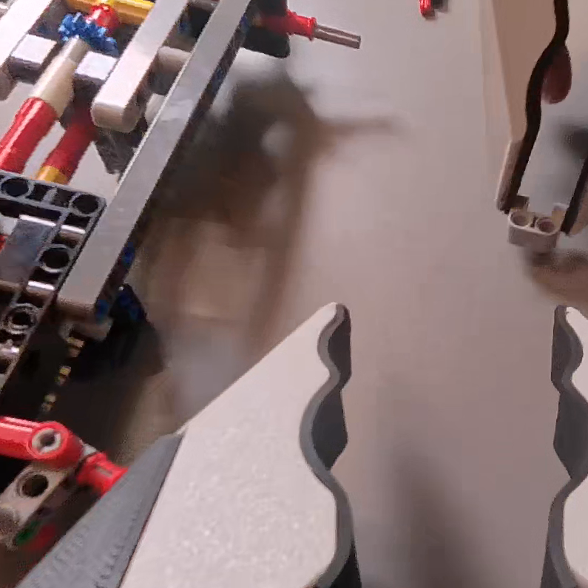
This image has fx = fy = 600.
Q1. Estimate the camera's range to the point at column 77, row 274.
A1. 6.0 inches.

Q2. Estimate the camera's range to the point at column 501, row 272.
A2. 7.0 inches.

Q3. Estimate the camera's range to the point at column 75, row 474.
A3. 5.4 inches.

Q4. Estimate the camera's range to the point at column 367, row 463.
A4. 6.2 inches.

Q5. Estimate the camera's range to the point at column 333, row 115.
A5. 8.9 inches.

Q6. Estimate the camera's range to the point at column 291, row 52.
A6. 9.7 inches.

